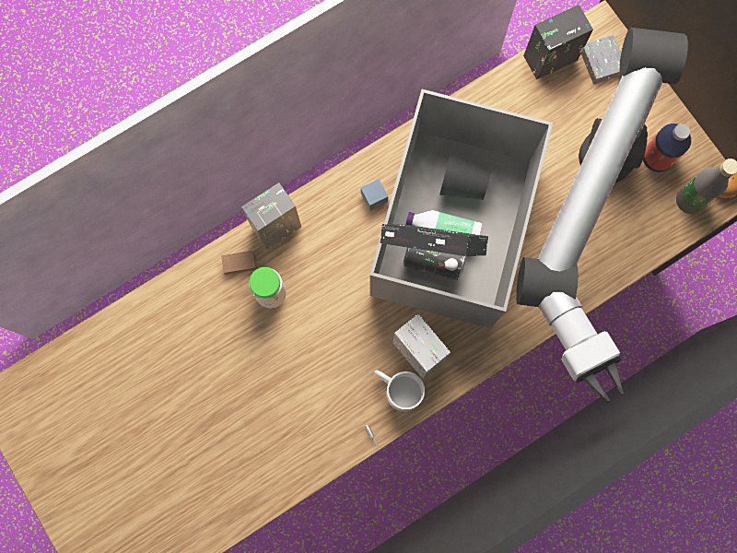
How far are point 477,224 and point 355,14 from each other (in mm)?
539

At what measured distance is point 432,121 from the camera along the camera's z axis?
194.6 centimetres

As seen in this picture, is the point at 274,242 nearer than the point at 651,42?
No

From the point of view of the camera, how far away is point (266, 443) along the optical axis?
190.0 centimetres

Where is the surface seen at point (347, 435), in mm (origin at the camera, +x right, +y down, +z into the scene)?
(-42, 322, 1903)

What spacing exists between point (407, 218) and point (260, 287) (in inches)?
13.43

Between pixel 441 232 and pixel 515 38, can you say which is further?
pixel 515 38

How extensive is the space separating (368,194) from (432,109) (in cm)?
22.0

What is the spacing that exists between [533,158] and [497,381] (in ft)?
3.003

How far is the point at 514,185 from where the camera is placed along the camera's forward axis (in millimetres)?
2002

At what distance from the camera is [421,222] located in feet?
6.345

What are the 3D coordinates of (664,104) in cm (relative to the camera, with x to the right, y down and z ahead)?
(64.4, -37.3, 204.1)

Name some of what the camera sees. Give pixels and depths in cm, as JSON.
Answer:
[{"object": "box", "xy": [434, 240], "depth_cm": 169.8}, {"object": "cup", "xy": [464, 179], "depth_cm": 192.0}]

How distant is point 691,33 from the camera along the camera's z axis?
186.1cm

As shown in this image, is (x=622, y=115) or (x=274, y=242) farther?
(x=274, y=242)

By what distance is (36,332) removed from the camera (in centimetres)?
266.8

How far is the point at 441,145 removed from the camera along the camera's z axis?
6.629 feet

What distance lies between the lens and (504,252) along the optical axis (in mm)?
1974
